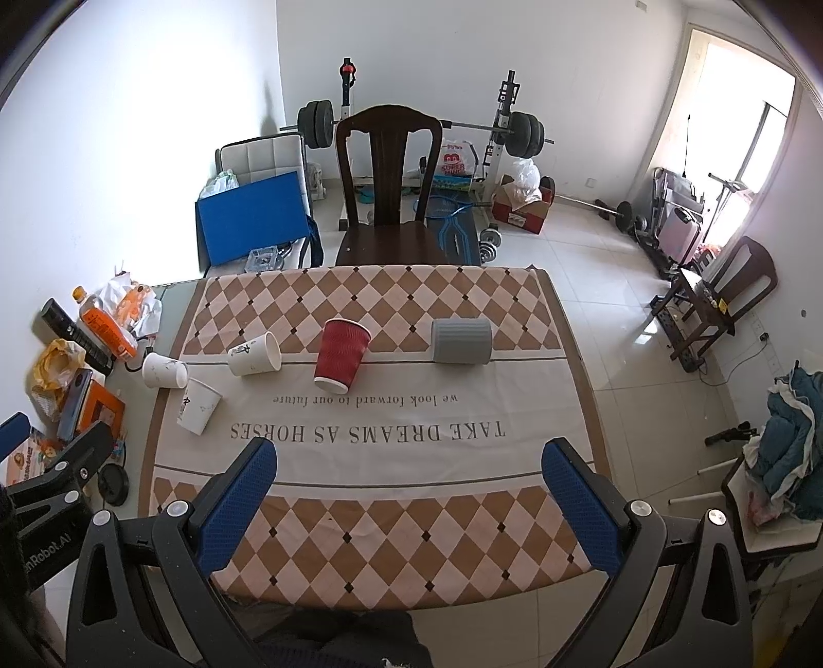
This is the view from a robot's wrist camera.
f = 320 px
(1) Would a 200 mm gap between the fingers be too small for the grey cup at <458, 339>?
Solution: No.
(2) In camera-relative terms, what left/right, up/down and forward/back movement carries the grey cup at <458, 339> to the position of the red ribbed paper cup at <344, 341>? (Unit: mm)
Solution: left 195, down 4, back 13
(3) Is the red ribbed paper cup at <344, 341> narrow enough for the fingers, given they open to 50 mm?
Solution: No.
